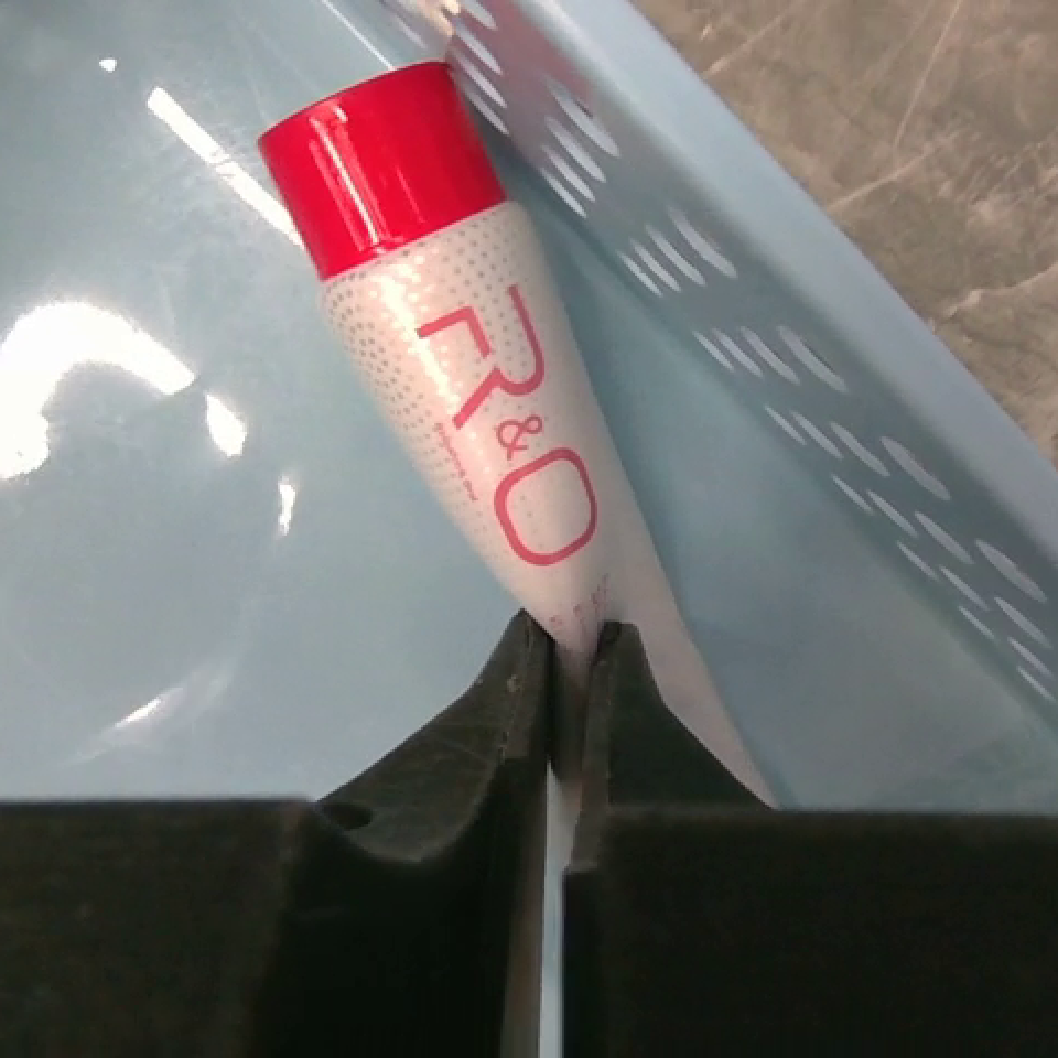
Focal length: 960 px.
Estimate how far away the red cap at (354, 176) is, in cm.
12.4
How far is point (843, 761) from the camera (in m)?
0.174
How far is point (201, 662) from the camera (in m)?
0.163
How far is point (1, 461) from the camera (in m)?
0.154
